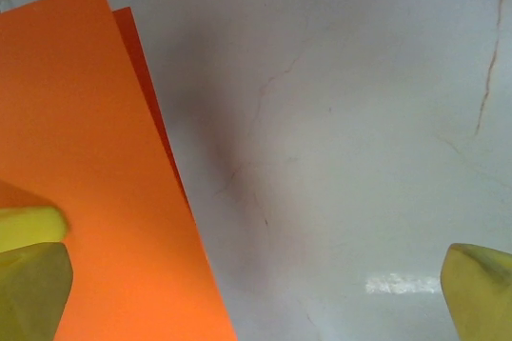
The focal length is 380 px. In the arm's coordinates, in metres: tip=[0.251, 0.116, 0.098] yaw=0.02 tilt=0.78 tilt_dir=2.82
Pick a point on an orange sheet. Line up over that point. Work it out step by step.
Orange sheet: pixel (47, 97)
Spot straight below the gripper: (398, 175)
Error right in the image ≈ -0.121 m
Error up in the image ≈ 0.030 m
Image right, in the arm's axes = (cos(yaw), sin(yaw)) = (cos(0.02), sin(0.02)) = (1.000, 0.020)
Image up, in the arm's axes = (-sin(yaw), cos(yaw)) = (-0.020, 1.000)
Move = error right × image right + error up × image up = -0.121 × (1.000, 0.020) + 0.030 × (-0.020, 1.000) = (-0.122, 0.028) m
New position = tip + move = (0.251, 0.116) + (-0.122, 0.028) = (0.129, 0.144) m
Distance to move = √((-0.122)² + 0.028²) = 0.125 m
Lined up before the move (within 0.02 m)? 0.125 ≥ 0.02, so no
